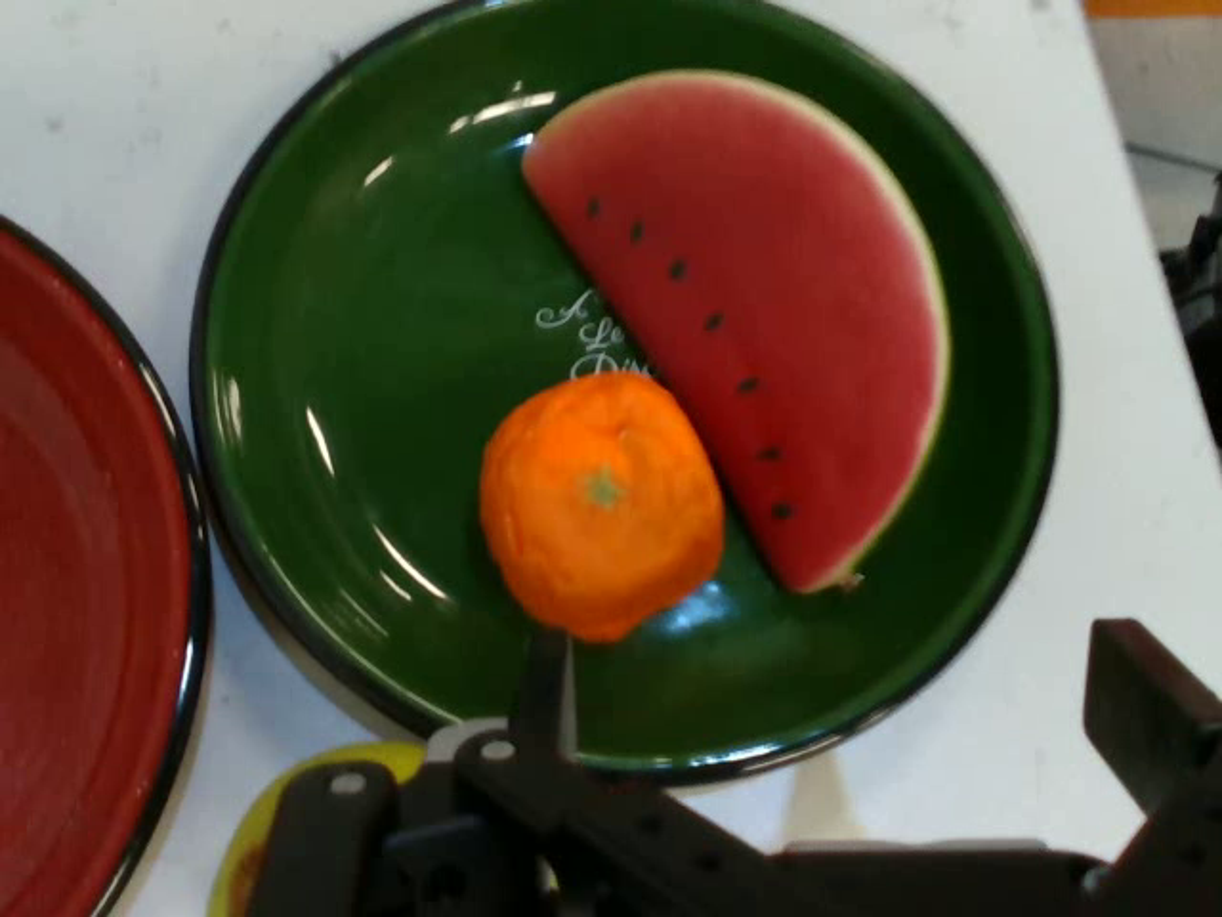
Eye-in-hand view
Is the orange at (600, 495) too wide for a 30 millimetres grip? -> yes
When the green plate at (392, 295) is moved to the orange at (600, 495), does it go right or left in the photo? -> right
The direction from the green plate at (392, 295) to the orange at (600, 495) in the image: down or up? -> down
